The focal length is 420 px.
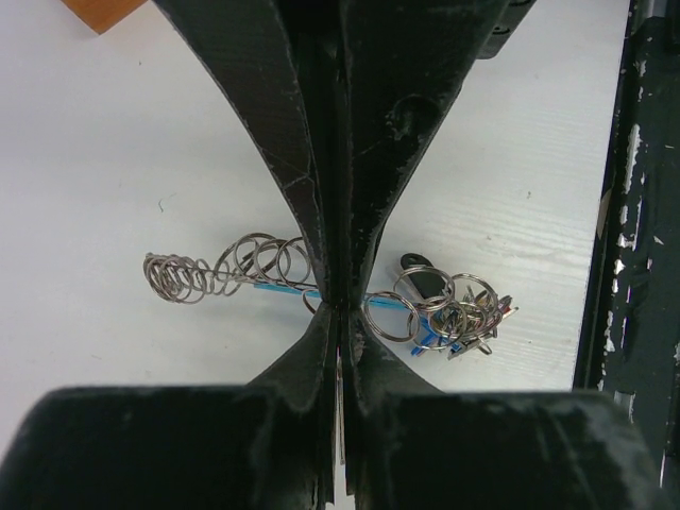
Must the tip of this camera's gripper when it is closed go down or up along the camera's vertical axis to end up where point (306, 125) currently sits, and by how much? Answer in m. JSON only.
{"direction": "up", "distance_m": 0.042}

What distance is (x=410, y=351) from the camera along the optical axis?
10.61 inches

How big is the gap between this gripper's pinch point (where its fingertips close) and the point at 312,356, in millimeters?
57

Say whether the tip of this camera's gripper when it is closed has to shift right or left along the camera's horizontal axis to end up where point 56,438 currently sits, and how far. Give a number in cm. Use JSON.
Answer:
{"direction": "left", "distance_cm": 1.9}

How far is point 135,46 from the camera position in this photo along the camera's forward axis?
1.121ft

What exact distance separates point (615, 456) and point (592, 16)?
34.6 centimetres

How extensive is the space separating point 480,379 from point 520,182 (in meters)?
0.132

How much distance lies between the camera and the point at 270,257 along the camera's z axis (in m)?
0.295

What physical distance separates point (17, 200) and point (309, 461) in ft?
1.299

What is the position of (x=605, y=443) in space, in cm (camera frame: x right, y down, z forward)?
(1.9, 1.4, 3.0)

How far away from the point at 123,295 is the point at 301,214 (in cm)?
26.7

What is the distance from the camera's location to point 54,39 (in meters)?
0.356

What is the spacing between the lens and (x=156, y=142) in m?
0.325

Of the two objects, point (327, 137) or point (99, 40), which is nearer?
point (327, 137)

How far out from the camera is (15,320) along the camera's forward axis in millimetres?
322

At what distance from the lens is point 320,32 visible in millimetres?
66

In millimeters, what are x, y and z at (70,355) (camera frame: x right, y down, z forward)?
(-208, 76, 310)

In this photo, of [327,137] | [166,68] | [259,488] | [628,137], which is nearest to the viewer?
[259,488]

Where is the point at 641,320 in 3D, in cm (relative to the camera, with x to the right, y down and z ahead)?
(18.0, 4.0, 25.0)

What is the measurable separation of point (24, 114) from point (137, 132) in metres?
0.111

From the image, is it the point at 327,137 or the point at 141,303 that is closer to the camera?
the point at 327,137

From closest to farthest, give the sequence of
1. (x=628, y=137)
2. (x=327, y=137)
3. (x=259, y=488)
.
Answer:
(x=259, y=488), (x=327, y=137), (x=628, y=137)

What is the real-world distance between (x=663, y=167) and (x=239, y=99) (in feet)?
0.955

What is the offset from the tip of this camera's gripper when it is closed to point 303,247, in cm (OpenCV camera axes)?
(-2.8, -2.4, 14.3)

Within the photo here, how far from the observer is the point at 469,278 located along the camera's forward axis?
0.267m

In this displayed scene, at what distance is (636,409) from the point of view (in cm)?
24.4

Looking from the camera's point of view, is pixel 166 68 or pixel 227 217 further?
pixel 166 68
